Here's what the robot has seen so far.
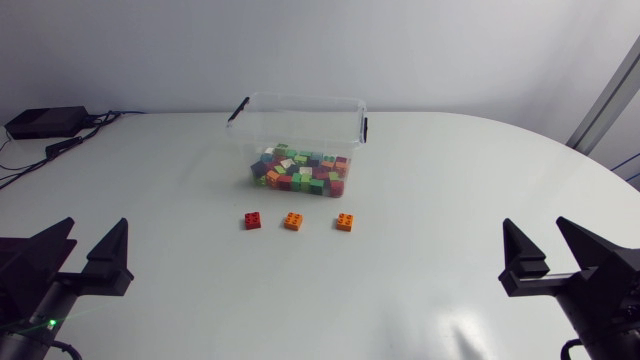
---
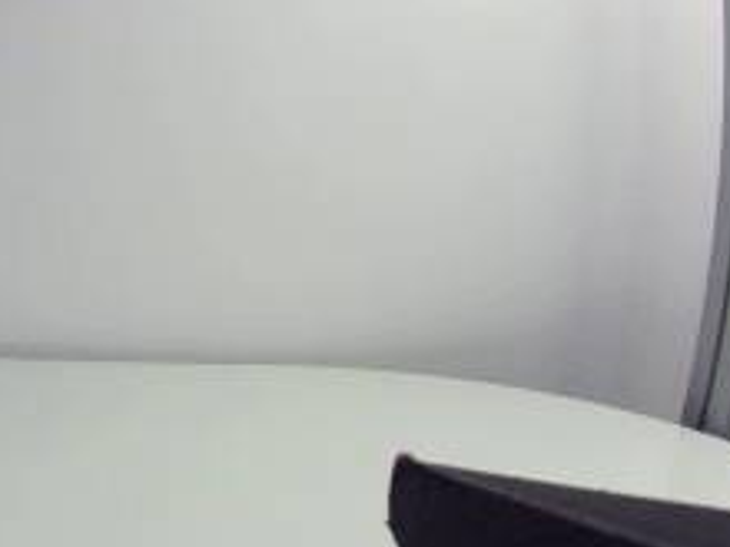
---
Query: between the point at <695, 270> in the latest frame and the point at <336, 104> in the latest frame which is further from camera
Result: the point at <695, 270> in the latest frame
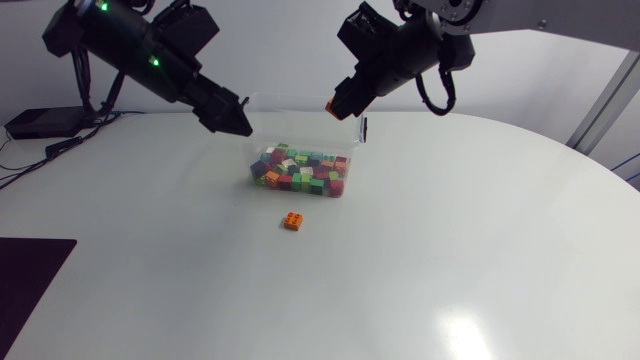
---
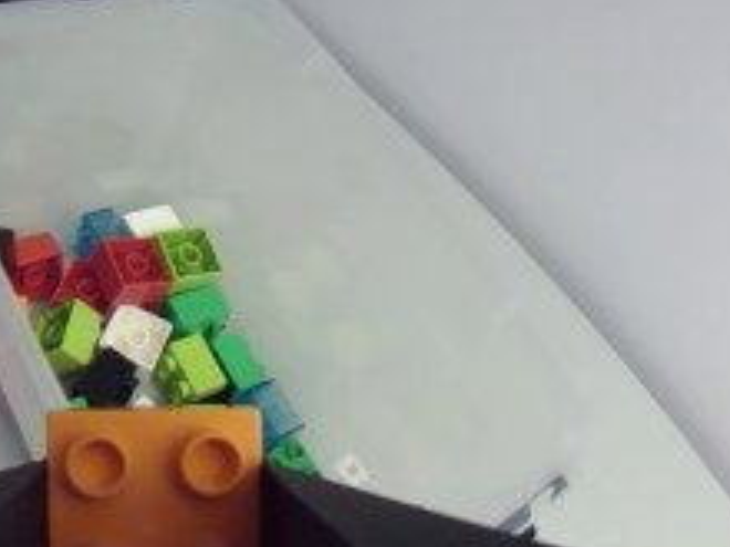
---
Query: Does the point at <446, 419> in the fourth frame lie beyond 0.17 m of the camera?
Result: yes
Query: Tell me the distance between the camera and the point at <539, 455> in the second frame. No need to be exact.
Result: 0.62 m
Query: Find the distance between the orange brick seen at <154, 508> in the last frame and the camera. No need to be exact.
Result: 0.10 m
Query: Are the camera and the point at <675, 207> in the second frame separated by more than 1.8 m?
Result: no
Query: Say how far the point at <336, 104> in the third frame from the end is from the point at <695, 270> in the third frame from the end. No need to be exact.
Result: 0.54 m
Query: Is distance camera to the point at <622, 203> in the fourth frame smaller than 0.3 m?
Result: no
